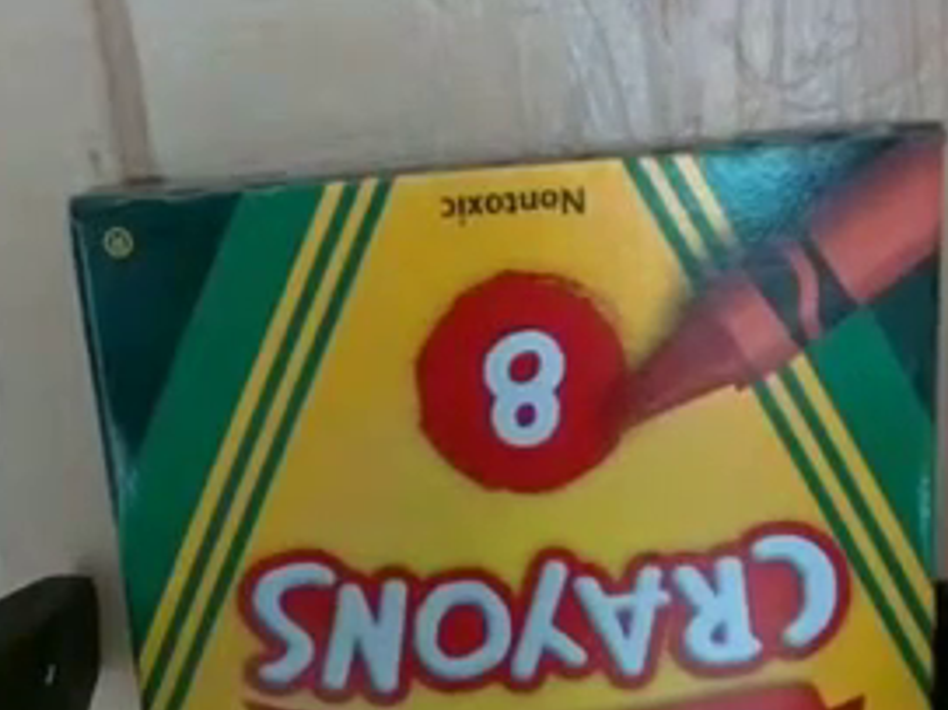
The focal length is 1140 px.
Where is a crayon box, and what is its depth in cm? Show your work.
Position in the image: (519, 400)
Endpoints: (127, 589), (928, 589)
Span in pixels = 928 - 127 = 801 px
Actual span ≈ 6.6 cm
Distance = focal length · actual span / span in pixels = 1140 · 6.6 / 801 = 9.4 cm
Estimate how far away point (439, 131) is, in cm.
9.5
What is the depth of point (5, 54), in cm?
9.4
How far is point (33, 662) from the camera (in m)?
0.091
